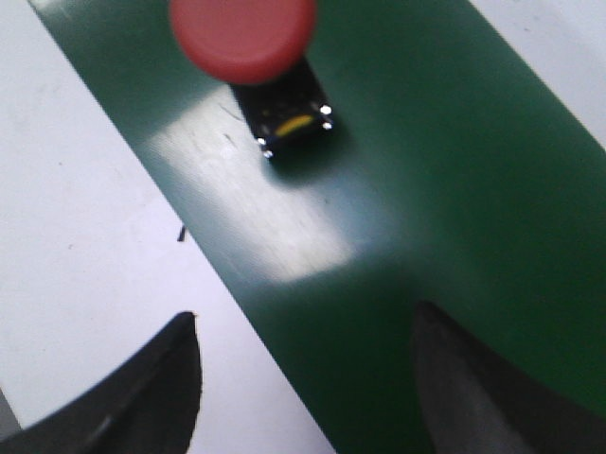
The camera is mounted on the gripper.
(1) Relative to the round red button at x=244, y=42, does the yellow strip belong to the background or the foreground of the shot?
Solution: The background
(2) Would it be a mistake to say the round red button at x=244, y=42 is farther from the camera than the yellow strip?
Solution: Yes
